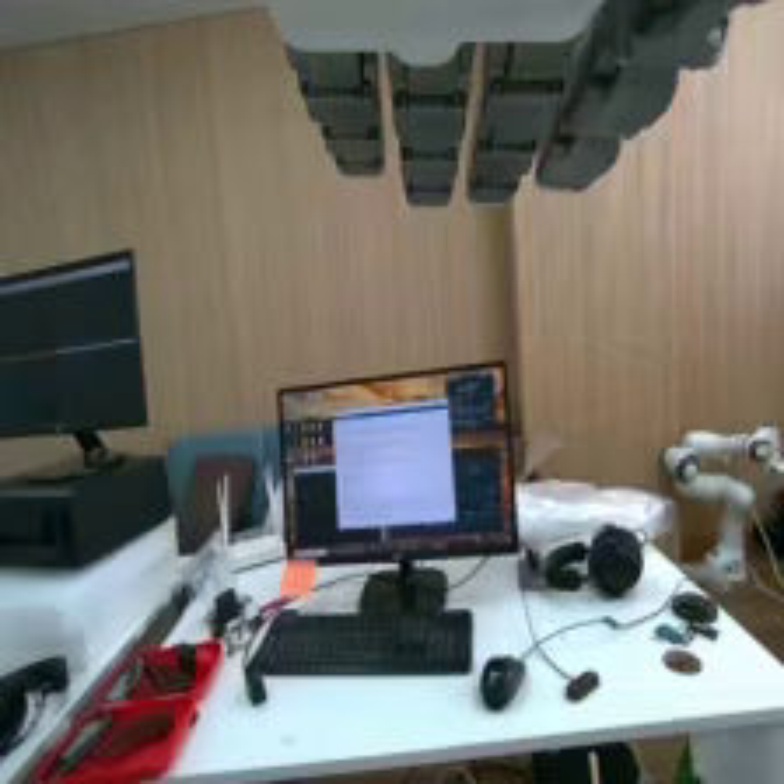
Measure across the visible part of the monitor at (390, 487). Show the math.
True size ≈ 53.1 cm
Edge pixels: (283, 496), (514, 478)
Apparent size = √((514 − 283)² + (496 − 478)²) = 232 px
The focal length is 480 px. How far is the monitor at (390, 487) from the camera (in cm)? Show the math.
Depth = focal length × true size ÷ apparent size = 480 × 53.1 ÷ 232 = 109.9 cm
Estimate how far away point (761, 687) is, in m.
0.75
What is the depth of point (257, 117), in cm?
258.2
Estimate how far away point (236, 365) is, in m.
2.65
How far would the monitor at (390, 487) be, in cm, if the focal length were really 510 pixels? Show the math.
Depth = focal length × true size ÷ apparent size = 510 × 53.1 ÷ 232 = 116.7 cm
